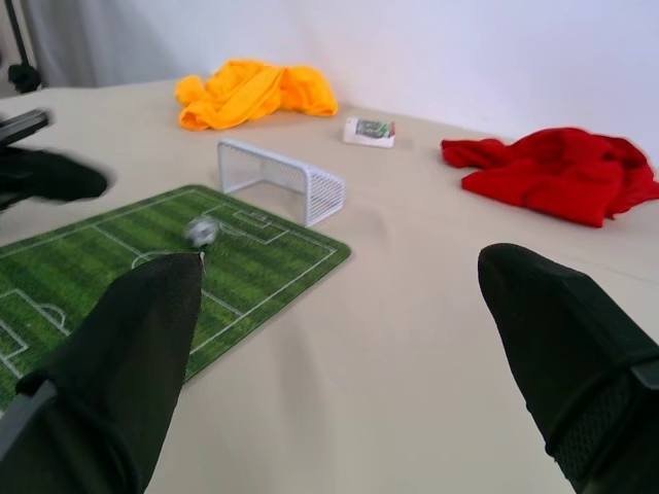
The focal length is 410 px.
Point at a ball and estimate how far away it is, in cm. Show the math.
Position in the image: (203, 231)
Endpoints: (190, 242), (214, 219)
Size in the image = sqrt((214 - 190)**2 + (242 - 219)**2) = 33 px
True size ~ 2.8 cm
Distance = focal length * true size / size in the image = 410 * 2.8 / 33 = 34.8 cm
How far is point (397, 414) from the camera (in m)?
0.208
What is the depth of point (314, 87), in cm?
75.1
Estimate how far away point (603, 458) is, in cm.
6.2
